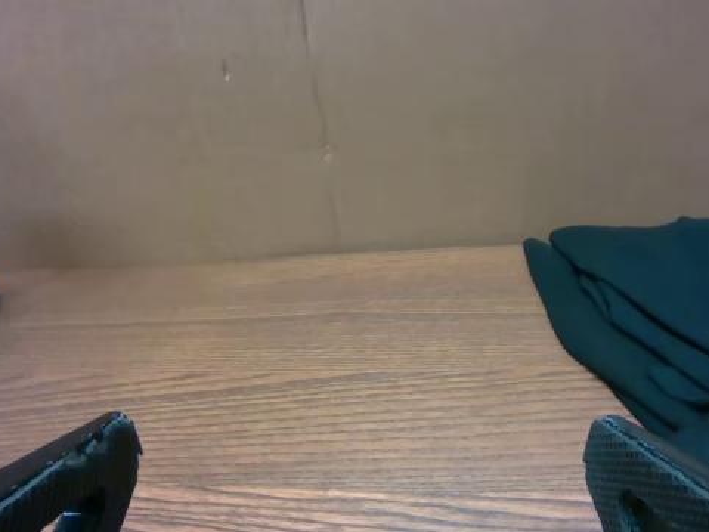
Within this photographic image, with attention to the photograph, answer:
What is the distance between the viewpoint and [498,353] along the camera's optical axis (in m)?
0.417

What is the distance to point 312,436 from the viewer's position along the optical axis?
0.355 metres

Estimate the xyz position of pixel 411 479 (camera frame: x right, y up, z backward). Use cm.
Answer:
(3.7, -13.8, -31.0)

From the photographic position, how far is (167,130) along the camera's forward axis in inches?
23.58

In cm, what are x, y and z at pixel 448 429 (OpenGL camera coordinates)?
(6.8, -11.8, -34.5)

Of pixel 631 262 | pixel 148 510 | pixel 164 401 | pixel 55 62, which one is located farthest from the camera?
pixel 55 62

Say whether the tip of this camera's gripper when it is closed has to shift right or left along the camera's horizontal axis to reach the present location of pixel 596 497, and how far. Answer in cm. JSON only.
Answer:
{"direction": "right", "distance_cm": 4.5}

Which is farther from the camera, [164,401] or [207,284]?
[207,284]

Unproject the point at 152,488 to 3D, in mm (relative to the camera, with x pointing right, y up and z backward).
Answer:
(-138, -152, -328)

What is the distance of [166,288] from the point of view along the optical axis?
2.025 feet

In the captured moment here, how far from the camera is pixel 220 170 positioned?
62.0cm

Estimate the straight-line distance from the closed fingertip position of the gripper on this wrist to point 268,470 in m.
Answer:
0.266

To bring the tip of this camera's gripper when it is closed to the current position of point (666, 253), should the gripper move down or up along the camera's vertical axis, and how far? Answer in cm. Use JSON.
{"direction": "up", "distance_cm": 4.8}

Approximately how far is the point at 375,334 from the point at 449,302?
0.093m

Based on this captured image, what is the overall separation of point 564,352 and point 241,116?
0.445 meters

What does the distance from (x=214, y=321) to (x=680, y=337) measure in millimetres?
438

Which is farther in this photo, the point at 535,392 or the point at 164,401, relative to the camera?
the point at 164,401

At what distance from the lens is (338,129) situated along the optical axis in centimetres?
58.3

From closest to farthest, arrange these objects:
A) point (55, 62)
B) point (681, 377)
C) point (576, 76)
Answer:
point (681, 377)
point (576, 76)
point (55, 62)

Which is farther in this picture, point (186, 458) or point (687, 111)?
point (687, 111)

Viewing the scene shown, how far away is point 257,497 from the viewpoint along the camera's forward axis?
31.2 centimetres

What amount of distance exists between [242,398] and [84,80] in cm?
44.4

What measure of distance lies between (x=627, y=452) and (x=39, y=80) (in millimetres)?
710

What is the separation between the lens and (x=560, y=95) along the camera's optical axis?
54.4cm

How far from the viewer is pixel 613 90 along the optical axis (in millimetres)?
537

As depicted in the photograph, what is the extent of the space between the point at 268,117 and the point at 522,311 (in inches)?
14.53

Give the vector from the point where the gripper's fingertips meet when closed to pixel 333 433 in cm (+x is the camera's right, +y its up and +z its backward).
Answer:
(-1.7, -8.9, -26.0)
